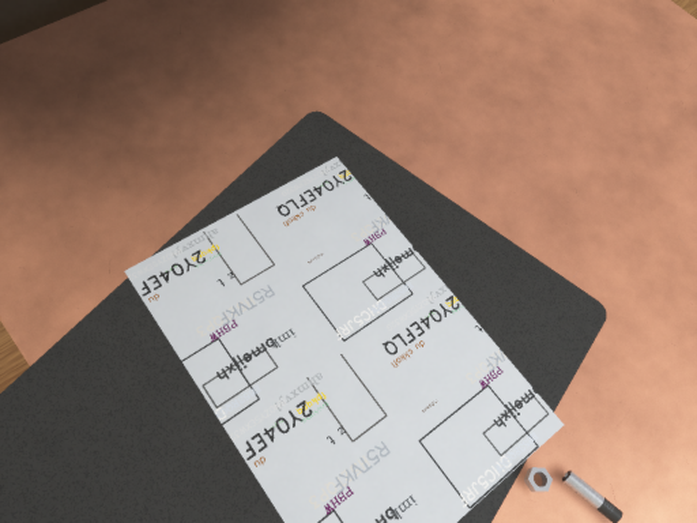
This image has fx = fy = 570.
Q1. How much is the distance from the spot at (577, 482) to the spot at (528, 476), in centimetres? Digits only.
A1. 3.5

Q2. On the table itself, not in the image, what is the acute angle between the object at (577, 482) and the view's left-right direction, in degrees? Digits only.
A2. 40

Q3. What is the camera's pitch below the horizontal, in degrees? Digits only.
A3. 63

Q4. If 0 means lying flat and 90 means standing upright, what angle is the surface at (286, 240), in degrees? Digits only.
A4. 0

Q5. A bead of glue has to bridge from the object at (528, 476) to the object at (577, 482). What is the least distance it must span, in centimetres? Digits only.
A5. 1.0

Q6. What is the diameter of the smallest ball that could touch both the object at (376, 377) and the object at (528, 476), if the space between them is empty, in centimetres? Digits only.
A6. 0.6

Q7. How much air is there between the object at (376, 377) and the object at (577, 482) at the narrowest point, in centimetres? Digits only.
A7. 2.4

